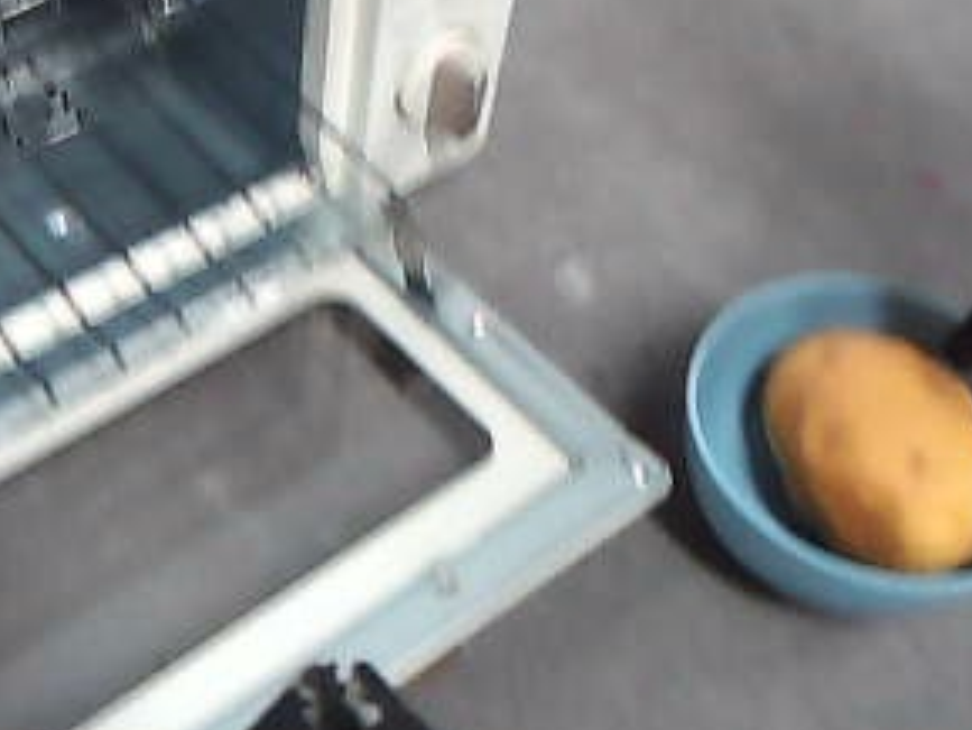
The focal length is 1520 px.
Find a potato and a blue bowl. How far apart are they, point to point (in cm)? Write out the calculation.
Potato: at (876, 428), depth ≈ 48.7 cm
Blue bowl: at (741, 496), depth ≈ 47.3 cm
Offset across the image ≈ 5.1 cm
Depth offset = 48.7 − 47.3 = 1.4 cm
Distance = √(offset across the image² + depth offset²) = √(5.1² + 1.4²) = 5.3 cm
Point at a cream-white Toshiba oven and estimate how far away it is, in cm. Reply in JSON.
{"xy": [68, 455], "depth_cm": 52.9}
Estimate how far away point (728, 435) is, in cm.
52.4
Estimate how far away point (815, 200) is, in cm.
62.1
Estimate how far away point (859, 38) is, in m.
0.68
